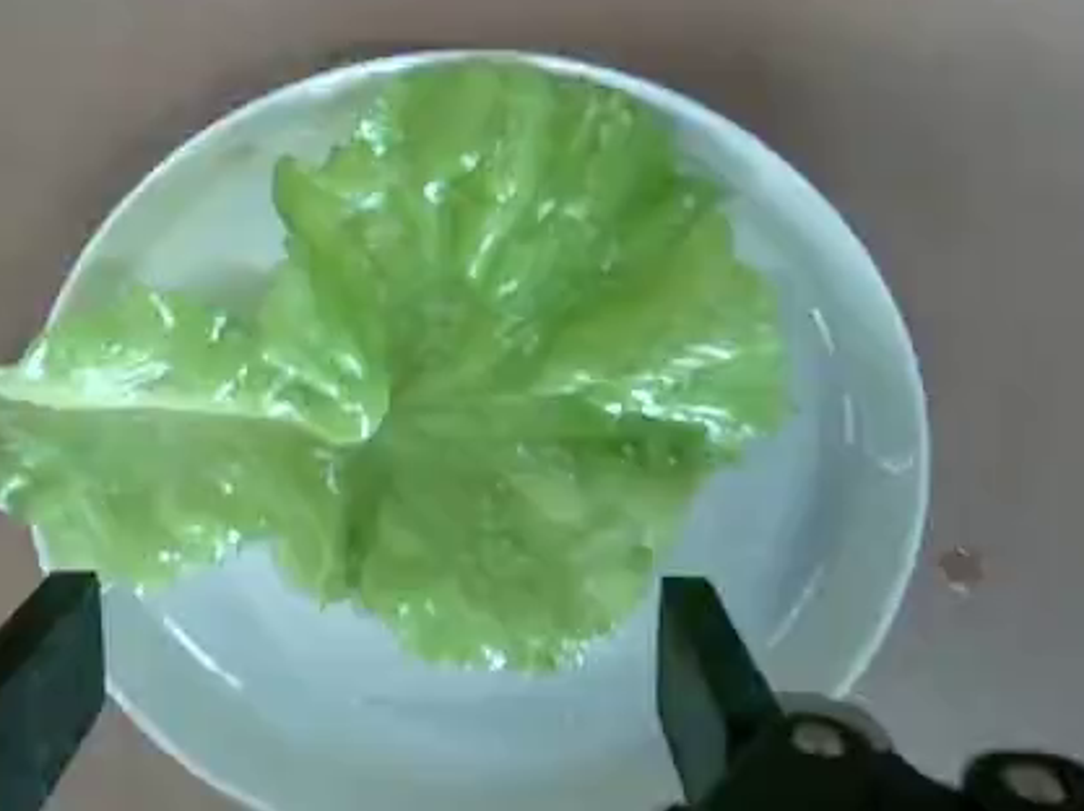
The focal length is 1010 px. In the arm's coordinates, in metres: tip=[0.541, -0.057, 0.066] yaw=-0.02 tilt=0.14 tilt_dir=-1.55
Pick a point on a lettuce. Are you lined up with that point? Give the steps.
Lettuce: pixel (412, 370)
Going straight down, the gripper lands at: (401, 445)
Offset right in the picture ≈ 0.003 m
Offset up in the picture ≈ 0.017 m
Picture right, in the arm's axes = (cos(yaw), sin(yaw)) = (cos(-0.02), sin(-0.02)) = (1.000, -0.020)
Picture up, in the arm's axes = (-sin(yaw), cos(yaw)) = (0.020, 1.000)
Move = offset right × picture right + offset up × picture up = 0.003 × (1.000, -0.020) + 0.017 × (0.020, 1.000) = (0.003, 0.017) m
Goal = tip + move = (0.541, -0.057) + (0.003, 0.017) = (0.544, -0.040) m
Length of the move = √(0.003² + 0.017²) = 0.017 m
Lined up (within 0.02 m)? 0.017 < 0.02, so yes
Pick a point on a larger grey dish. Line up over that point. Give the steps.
Larger grey dish: pixel (822, 466)
Going straight down, the gripper lands at: (401, 445)
Offset right in the picture ≈ 0.088 m
Offset up in the picture ≈ -0.006 m
Picture right, in the arm's axes = (cos(yaw), sin(yaw)) = (cos(-0.02), sin(-0.02)) = (1.000, -0.020)
Picture up, in the arm's axes = (-sin(yaw), cos(yaw)) = (0.020, 1.000)
Move = offset right × picture right + offset up × picture up = 0.088 × (1.000, -0.020) + (-0.006) × (0.020, 1.000) = (0.088, -0.008) m
Goal = tip + move = (0.541, -0.057) + (0.088, -0.008) = (0.629, -0.065) m
Length of the move = √(0.088² + (-0.008)²) = 0.088 m
Lined up to begin with (within 0.02 m)? 0.088 ≥ 0.02, so no
